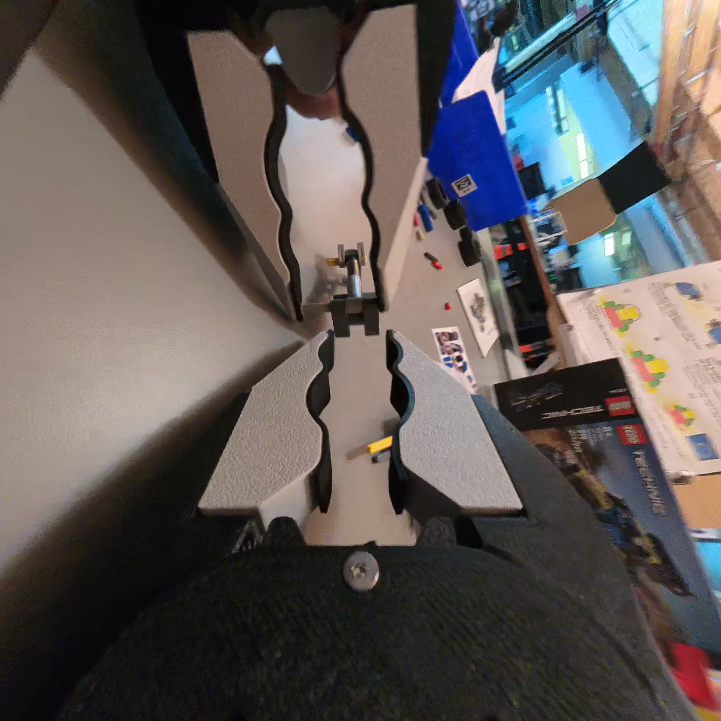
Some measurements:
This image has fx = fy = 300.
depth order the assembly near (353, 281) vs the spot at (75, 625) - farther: The assembly near (353, 281)
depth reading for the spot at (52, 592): 0.071m
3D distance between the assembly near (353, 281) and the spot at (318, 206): 0.080m
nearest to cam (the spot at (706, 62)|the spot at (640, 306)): The spot at (640, 306)
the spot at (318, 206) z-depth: 0.202m
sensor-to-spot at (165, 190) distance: 0.119m
